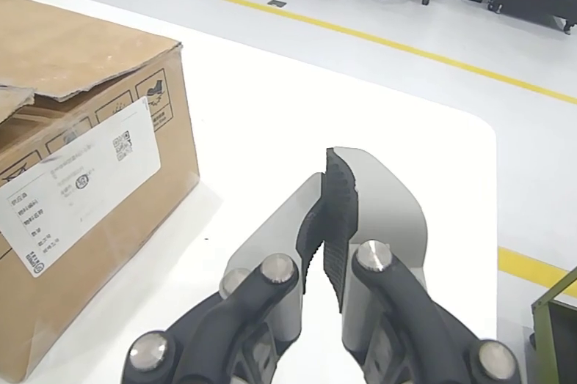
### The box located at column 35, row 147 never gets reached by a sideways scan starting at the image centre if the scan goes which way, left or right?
right

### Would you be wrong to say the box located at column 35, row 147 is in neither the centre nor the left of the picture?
yes

